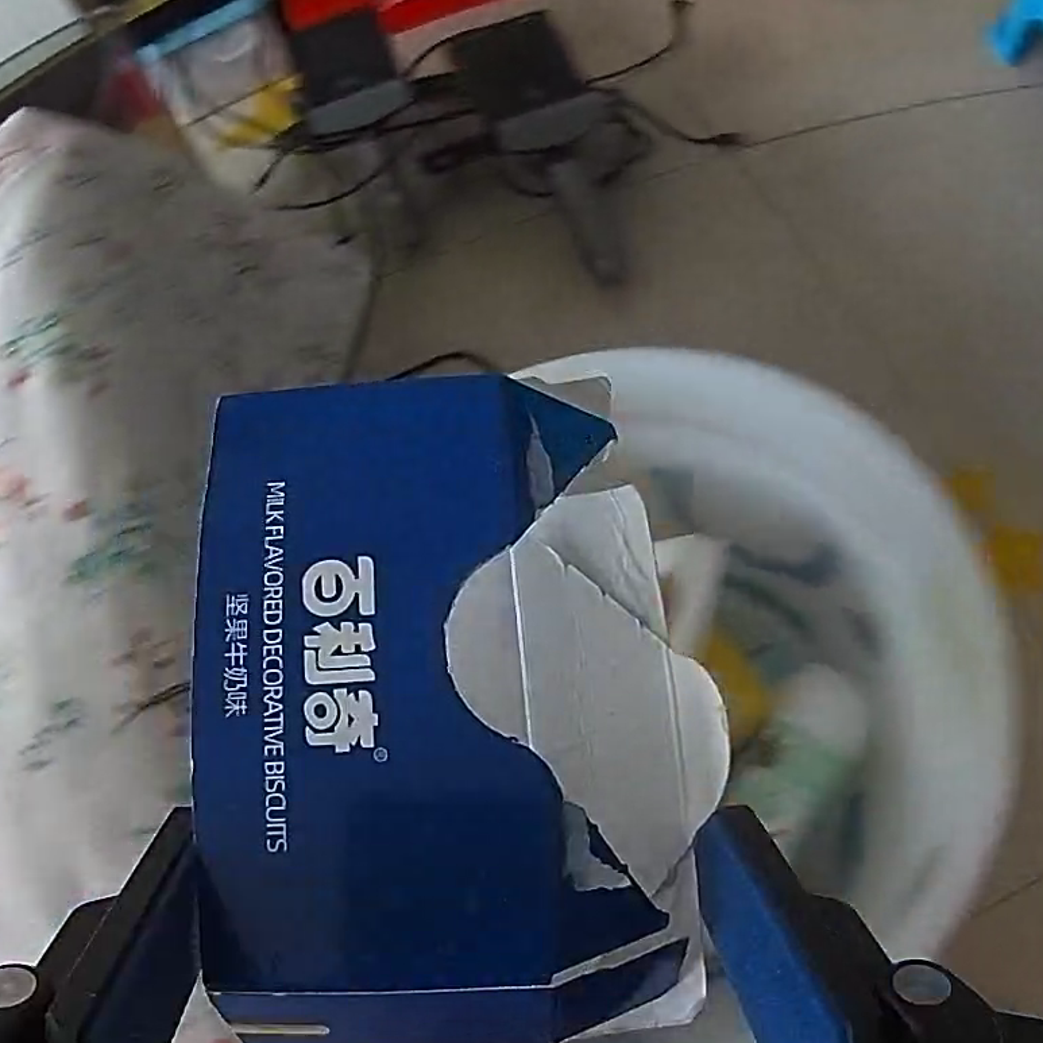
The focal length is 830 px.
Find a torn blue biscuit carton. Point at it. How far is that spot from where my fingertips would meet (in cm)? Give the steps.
Where the fingertips would meet: pixel (468, 836), depth ≈ 12.9 cm
Torn blue biscuit carton: pixel (459, 763), depth ≈ 10.5 cm
Ahead = object depth − fingertip depth = 10.5 − 12.9 = -2.4 cm
Right of the fingertips ≈ -0.1 cm
Down from the fingertips ≈ -1.7 cm
Straight-line distance = √(ahead² + right² + down²) = √((-2.4)² + (-0.1)² + (-1.7)²) = 2.9 cm
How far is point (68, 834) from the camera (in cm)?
19.7
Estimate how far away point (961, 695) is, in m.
0.172
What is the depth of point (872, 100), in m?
0.595
